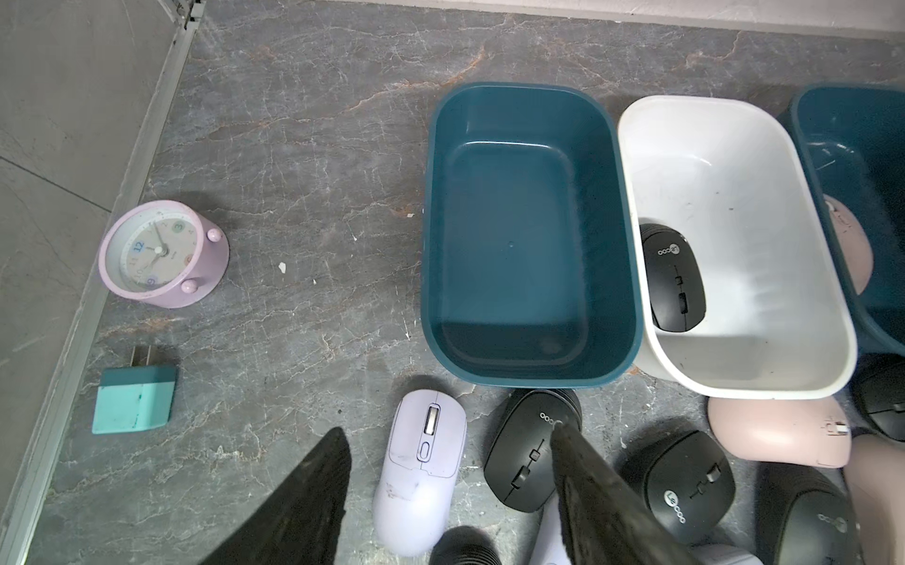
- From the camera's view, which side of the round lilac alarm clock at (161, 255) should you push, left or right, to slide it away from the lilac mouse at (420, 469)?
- Right.
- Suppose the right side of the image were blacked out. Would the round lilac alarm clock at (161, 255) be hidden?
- No.
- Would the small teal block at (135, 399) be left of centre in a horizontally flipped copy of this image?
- No.
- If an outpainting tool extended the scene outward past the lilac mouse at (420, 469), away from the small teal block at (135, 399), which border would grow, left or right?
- Right.
